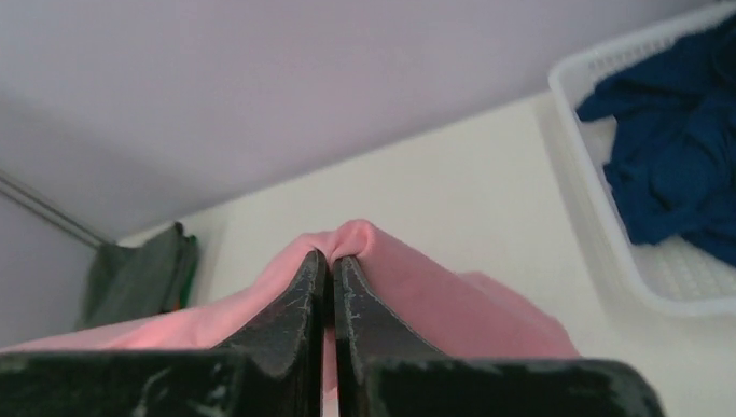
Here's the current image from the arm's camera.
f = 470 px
depth order pixel (415,231) vs pixel (733,258) - farther: pixel (415,231)
pixel (234,383) vs pixel (5,231) closest: pixel (234,383)
closer to viewer pixel (103,316) vs pixel (686,197): pixel (686,197)
measured depth of pixel (374,107): 750mm
